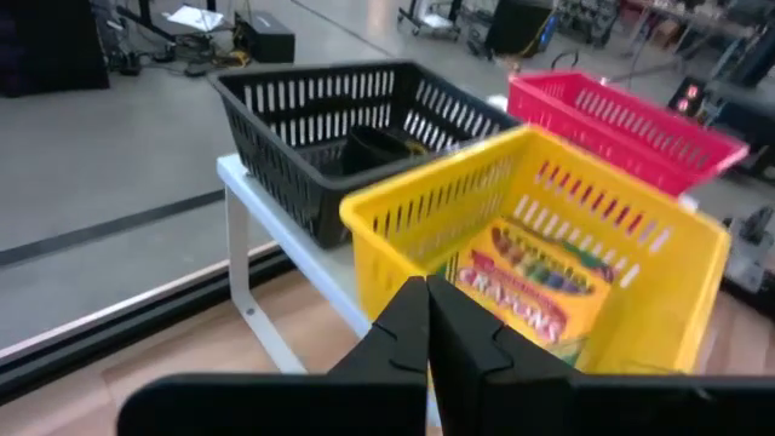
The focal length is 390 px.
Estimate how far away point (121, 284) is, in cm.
119.3
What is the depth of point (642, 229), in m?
0.188
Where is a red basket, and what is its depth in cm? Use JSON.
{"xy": [690, 145], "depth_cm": 30.0}
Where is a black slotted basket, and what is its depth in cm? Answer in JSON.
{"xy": [294, 107], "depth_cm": 23.7}
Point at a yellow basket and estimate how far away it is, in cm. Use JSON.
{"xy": [521, 176], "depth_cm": 22.7}
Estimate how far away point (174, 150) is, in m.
1.743
